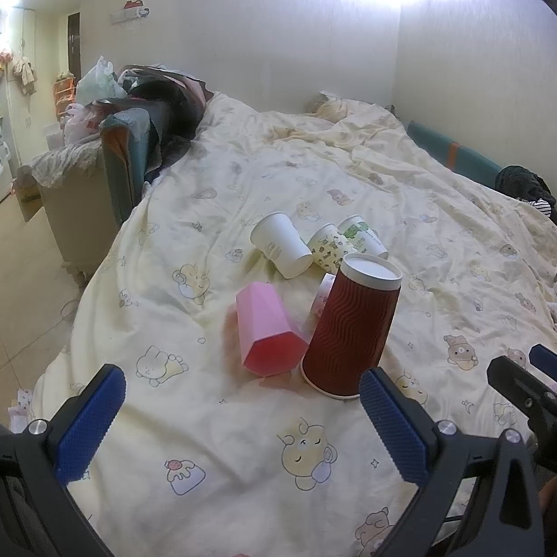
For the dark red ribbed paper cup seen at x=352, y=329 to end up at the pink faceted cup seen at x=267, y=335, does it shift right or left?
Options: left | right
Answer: left
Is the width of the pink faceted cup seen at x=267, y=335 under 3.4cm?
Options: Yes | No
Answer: No
